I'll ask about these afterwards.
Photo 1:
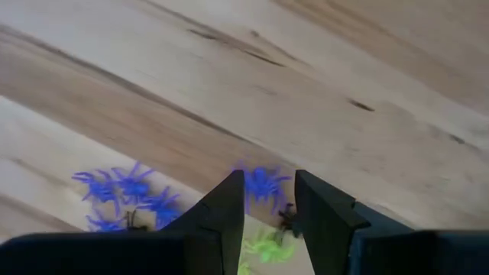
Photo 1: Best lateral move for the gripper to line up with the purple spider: left.
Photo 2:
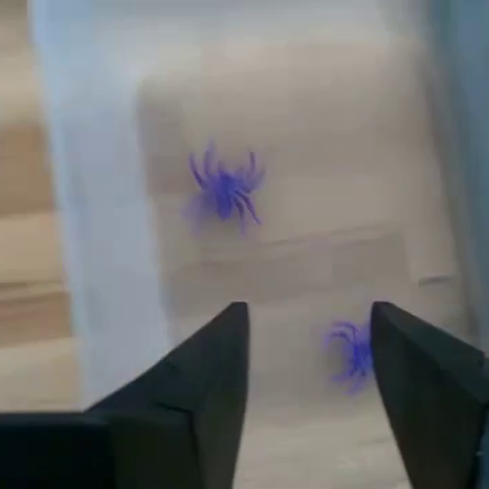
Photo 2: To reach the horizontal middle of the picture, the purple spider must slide left.
